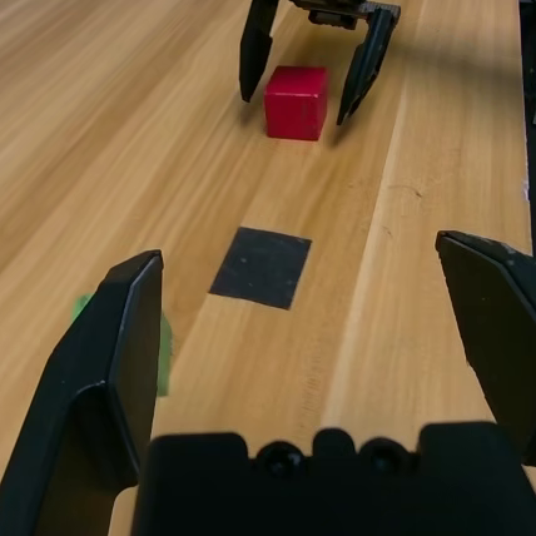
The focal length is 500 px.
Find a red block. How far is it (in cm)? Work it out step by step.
Location: (297, 88)
Edges: (293, 138), (297, 66)
Size in the image = sqrt((297 - 293)^2 + (138 - 66)^2) = 72 px
Actual size ≈ 5.2 cm
Depth = focal length * actual size / size in the image = 500 * 5.2 / 72 = 36.1 cm
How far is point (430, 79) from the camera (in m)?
0.41
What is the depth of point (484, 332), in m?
0.10
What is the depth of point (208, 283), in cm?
29.0
